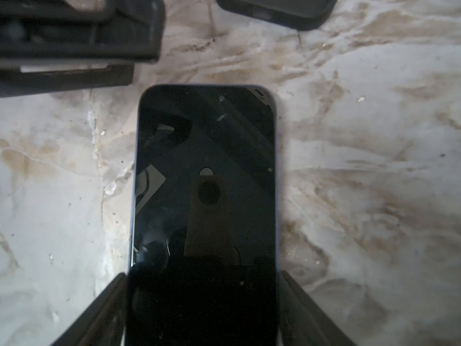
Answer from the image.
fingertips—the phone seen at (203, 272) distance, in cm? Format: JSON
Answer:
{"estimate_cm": 0.6}
